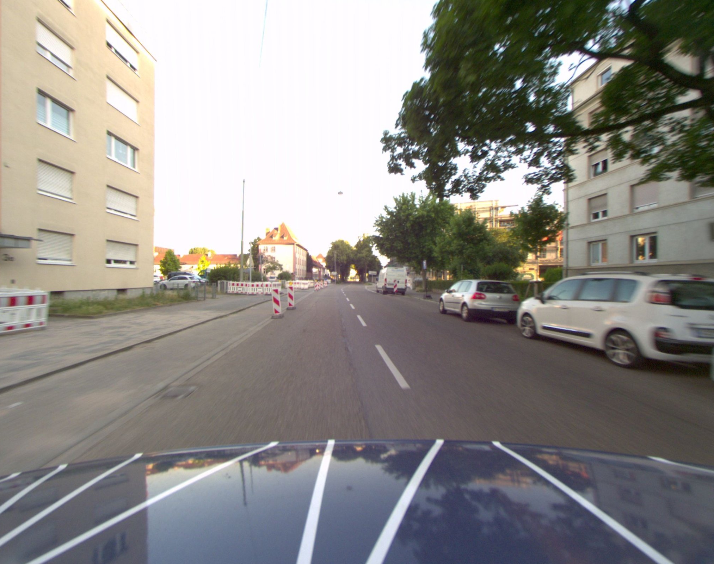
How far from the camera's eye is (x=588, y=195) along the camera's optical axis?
2373cm

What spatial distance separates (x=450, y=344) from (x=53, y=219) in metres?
15.9

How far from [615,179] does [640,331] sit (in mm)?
21143

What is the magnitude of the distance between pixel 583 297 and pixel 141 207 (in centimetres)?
2106

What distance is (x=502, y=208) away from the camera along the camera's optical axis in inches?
2527

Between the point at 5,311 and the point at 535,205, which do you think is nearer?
the point at 5,311

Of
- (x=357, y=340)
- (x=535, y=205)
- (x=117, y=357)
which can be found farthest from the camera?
(x=535, y=205)

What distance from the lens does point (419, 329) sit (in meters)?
10.2

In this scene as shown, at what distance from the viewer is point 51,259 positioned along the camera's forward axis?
40.4 ft

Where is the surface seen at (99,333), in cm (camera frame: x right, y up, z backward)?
(-739, -148, -861)

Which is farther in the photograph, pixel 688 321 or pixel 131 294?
pixel 131 294

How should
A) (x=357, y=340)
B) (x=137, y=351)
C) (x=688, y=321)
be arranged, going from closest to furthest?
(x=688, y=321) < (x=137, y=351) < (x=357, y=340)

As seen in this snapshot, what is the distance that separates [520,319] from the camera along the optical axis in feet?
28.6

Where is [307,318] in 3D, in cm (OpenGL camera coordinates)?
(-212, -153, -1318)

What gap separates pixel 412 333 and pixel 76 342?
29.0 ft

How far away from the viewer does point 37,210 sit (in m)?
11.6

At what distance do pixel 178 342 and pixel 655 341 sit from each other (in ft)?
32.2

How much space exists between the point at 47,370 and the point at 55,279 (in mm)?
10298

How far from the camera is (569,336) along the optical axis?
6.91 m

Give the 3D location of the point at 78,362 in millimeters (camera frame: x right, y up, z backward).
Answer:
(-5405, -1560, -5792)

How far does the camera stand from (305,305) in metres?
19.7

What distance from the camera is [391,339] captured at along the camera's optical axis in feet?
28.8

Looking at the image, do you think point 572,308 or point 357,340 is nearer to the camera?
point 572,308
